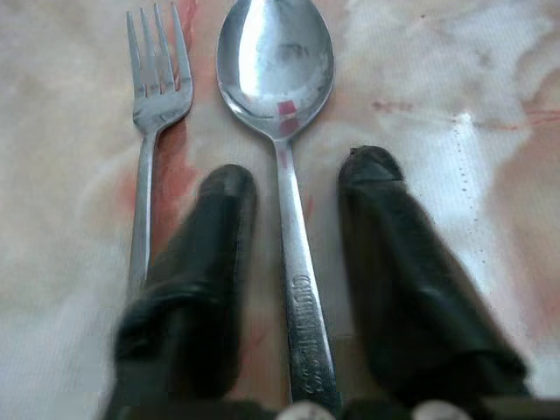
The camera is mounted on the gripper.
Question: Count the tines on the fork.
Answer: Four tines

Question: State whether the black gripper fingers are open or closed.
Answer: The black gripper fingers are open, with a gap between them.

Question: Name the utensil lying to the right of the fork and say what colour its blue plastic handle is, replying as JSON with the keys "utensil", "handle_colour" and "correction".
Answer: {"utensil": "spoon", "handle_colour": "silver", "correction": "The handle is not blue plastic; it is silver metal."}

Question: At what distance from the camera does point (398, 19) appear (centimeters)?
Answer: About 12.5 cm.

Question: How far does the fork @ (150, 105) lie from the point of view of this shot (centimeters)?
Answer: Looks like 12.3 cm.

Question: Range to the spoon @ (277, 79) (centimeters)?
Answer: The camera is 11.8 cm from the spoon @ (277, 79).

